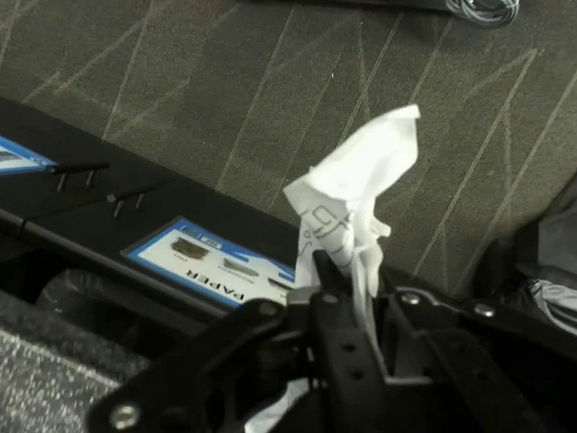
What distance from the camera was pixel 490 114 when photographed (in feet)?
3.417

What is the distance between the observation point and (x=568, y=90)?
1.023 m

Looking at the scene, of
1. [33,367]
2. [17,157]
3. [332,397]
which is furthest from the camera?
[17,157]

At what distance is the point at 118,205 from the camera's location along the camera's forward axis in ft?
1.820

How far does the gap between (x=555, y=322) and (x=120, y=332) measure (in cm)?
79.3

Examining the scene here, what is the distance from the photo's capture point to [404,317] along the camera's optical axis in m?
0.123

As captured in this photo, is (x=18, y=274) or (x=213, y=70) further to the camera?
(x=213, y=70)

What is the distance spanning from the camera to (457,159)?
1062 millimetres

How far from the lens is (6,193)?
1.488 ft

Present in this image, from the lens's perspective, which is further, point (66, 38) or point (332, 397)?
point (66, 38)

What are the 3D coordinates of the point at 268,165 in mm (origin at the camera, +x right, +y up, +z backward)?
(-50, 125, -1074)

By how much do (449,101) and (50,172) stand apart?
0.855m

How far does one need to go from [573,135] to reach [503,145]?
14.9 cm

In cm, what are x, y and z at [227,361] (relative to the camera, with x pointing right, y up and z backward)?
(-1.4, -3.4, -10.1)

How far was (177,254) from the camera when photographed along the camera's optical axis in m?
0.507

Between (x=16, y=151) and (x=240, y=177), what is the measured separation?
541 millimetres

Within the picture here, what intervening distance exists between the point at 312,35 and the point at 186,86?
32.1 centimetres

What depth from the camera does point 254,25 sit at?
102.1cm

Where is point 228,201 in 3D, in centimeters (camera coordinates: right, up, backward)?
(-13.0, 3.2, -94.9)

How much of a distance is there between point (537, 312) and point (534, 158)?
378 mm

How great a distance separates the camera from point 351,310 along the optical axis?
0.125 m

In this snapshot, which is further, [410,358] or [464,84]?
[464,84]

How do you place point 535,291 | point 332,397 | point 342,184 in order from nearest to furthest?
point 332,397, point 342,184, point 535,291
